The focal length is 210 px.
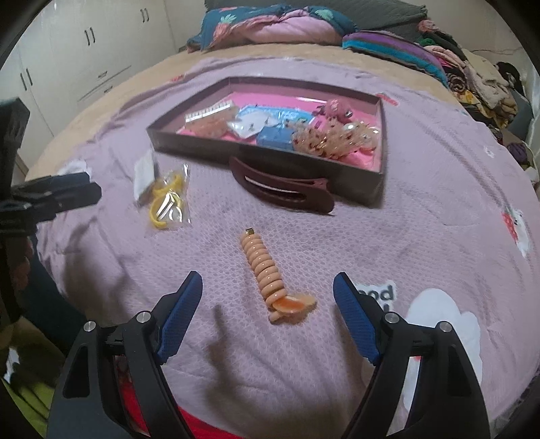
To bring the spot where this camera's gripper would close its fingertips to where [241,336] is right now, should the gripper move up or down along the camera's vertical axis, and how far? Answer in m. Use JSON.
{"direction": "down", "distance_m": 0.044}

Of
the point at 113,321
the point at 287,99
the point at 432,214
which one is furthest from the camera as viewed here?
the point at 287,99

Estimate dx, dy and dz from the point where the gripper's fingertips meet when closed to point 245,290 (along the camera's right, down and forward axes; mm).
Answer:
(-18, 14, 19)

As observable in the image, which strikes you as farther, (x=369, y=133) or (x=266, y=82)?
(x=266, y=82)

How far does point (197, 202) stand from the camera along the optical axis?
0.20 metres

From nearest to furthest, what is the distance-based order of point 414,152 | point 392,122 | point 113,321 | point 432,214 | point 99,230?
point 113,321
point 432,214
point 99,230
point 414,152
point 392,122

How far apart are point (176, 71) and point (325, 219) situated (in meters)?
0.96

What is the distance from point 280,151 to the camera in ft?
0.58

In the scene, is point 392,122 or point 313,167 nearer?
point 313,167

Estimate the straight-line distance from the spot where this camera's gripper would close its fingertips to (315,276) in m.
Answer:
0.04

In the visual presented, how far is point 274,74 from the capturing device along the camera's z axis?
1.352ft

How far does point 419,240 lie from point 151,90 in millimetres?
634

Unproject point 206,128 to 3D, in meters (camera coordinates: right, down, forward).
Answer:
(-0.083, -0.125, 0.249)

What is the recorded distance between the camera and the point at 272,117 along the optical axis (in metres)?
0.27

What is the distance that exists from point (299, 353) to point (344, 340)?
1.28 inches

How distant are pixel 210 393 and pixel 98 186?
18.0 cm

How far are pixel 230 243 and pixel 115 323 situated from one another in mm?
134

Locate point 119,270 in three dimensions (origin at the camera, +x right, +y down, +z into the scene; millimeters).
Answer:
(-143, 47, 159)

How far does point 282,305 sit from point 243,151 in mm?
145

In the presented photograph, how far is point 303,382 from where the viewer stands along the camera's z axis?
0.359 ft

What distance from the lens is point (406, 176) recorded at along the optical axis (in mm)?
196

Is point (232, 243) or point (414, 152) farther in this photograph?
point (414, 152)

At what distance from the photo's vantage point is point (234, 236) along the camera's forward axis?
0.573ft

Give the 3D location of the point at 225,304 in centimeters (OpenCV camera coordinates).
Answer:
(-3.1, 6.1, 14.2)

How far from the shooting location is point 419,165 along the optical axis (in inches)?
8.10

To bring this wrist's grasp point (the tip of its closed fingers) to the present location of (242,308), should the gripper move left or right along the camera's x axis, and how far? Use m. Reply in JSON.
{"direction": "left", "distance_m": 0.019}

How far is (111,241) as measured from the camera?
0.18 m
